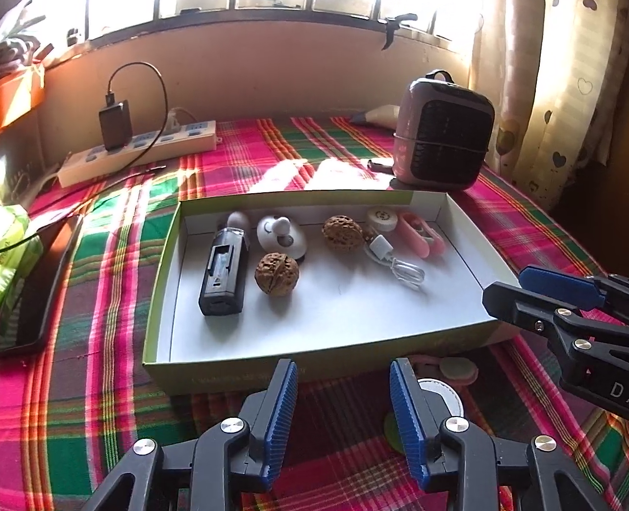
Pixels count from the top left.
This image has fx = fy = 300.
> dist the surface at 325,51 to the white round toy @ 282,236 in millimeters?
Straight line: 463mm.
> what depth is the small white disc @ 383,217 at
(Unit: millimeters)
250mm.
> How far would I have to move to get from the pink clip @ 420,234 to the surface at 578,393 in a straight line in millimeters?
Close to 193mm.
> Tell me the depth offset from the pink clip @ 420,234 to the grey heater @ 441,139. (Unit: millimeters)
47mm behind.
> In this picture, how far from the camera is the surface at 325,51 in millimeters?
Depth: 485mm.
